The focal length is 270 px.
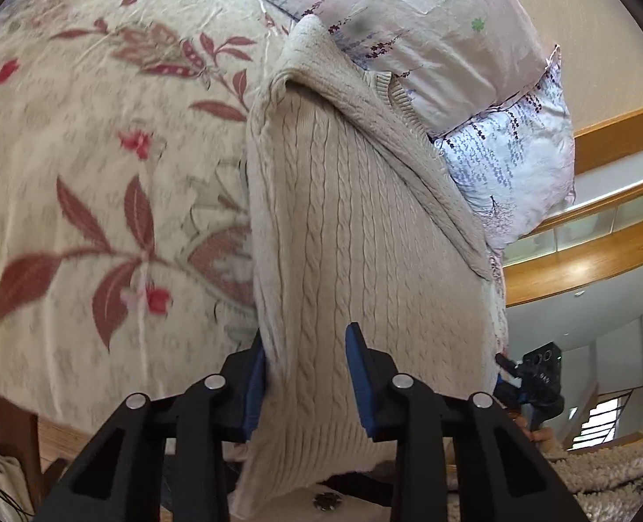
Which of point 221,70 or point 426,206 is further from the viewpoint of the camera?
point 426,206

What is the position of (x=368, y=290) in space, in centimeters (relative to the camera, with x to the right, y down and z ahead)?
(3.1, 2.0, 17.9)

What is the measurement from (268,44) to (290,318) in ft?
0.81

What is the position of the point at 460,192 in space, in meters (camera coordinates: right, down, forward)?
(0.290, -0.143, 0.500)

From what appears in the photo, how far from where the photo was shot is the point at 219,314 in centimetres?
11.1

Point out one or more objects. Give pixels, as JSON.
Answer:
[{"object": "cream cable-knit sweater", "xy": [356, 243]}]

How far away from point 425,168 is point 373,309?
27.0 centimetres

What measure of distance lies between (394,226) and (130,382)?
0.22m

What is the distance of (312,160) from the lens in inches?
6.84

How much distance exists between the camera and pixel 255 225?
118mm

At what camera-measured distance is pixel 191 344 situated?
98 mm

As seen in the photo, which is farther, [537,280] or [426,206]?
[537,280]

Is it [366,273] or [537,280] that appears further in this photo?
[537,280]

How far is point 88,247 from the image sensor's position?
76mm

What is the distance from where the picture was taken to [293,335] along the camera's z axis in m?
0.11

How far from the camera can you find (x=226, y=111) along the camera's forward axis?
0.14 metres

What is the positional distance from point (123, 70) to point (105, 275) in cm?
12.0

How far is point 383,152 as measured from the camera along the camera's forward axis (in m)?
0.26
